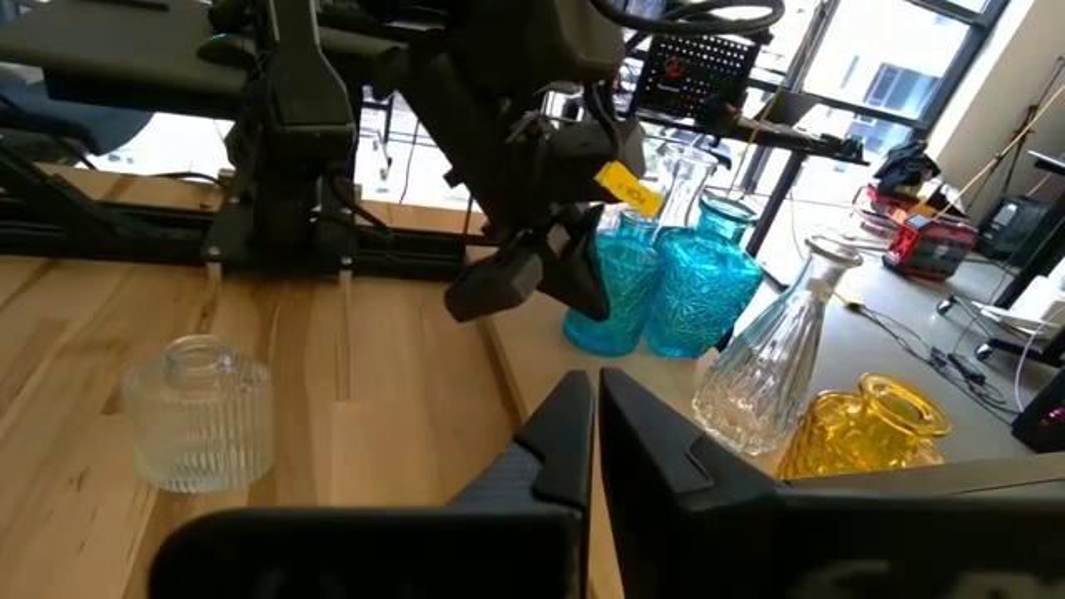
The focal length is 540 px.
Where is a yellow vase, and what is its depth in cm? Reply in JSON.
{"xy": [867, 433], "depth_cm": 28.1}
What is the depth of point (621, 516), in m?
0.081
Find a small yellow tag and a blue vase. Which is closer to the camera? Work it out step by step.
Small yellow tag: pixel (616, 177), depth ≈ 30.5 cm
Blue vase: pixel (711, 275), depth ≈ 39.6 cm
Depths: 30.5 < 39.6
Answer: small yellow tag
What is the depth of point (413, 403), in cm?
39.5
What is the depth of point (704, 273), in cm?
39.6
